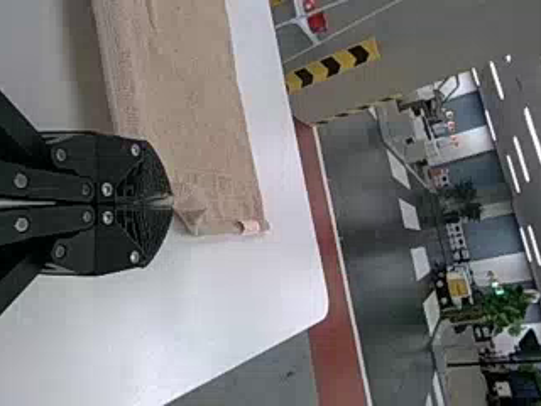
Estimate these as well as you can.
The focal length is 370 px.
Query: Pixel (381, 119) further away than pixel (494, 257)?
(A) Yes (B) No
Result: B
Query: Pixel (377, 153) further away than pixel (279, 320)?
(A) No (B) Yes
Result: B
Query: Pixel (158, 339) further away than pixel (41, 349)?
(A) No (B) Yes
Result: B
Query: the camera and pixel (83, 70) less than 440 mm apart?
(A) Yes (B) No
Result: A
